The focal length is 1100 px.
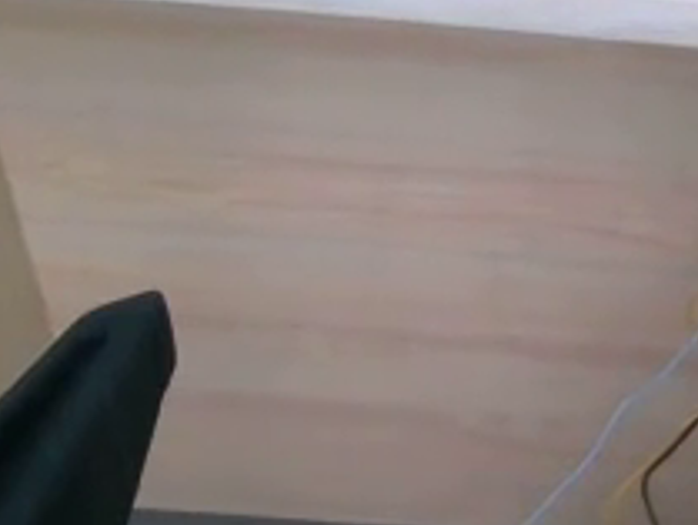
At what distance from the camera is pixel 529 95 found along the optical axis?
923 millimetres

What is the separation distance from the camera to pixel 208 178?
102.3 centimetres

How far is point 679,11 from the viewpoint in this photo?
320 mm

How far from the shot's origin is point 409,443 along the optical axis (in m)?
1.211

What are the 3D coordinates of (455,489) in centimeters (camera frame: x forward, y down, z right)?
(125.4, 25.9, 12.4)

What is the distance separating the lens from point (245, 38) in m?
0.933

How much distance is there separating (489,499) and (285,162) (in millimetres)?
489

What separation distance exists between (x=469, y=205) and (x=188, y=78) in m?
0.257

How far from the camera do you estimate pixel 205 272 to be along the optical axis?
109.1cm

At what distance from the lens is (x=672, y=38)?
0.324 metres

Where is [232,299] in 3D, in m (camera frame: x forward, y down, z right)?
(1.110, 0.038, -0.106)

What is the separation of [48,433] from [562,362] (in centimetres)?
102.8

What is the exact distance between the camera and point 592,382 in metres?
1.117

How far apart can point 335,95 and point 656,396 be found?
1.490 feet

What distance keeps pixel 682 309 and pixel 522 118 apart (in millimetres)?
258

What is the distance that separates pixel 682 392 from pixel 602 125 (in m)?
0.333

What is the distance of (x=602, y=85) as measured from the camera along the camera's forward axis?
904 mm

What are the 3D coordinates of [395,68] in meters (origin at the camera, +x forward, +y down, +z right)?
(0.927, -0.154, 0.042)
